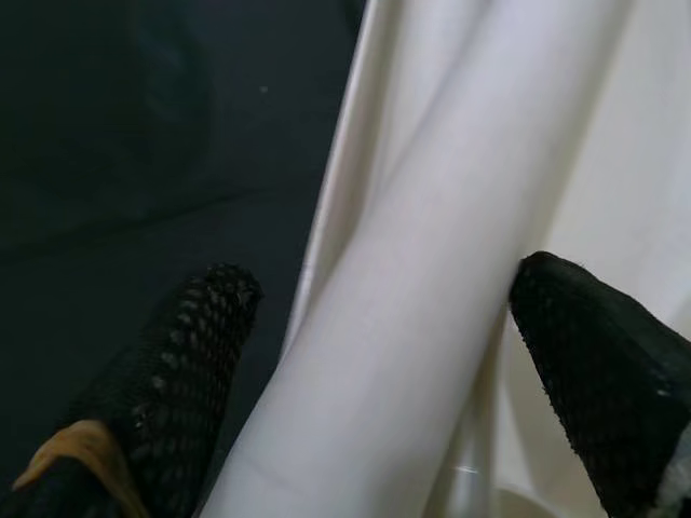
Query: How far is the spot at (71,154) from where the picture was taken?
Result: 20.5 centimetres.
Query: Please report the distance between the lens and the spot at (371,454).
Result: 7.4 centimetres.
Query: Would the spot at (226,152) be farther from the viewpoint than the spot at (209,308)? Reply YES or NO.
Result: YES.
Query: Compared with the spot at (80,202), is the spot at (148,350) farther from the camera? Reply YES or NO.
Result: NO.
Query: What's the distance from my viewpoint to the spot at (129,423)?
Result: 5.7 centimetres.
Query: What is the distance between the spot at (371,454) and the spot at (129,423), measured point to point?
Result: 3.9 centimetres.
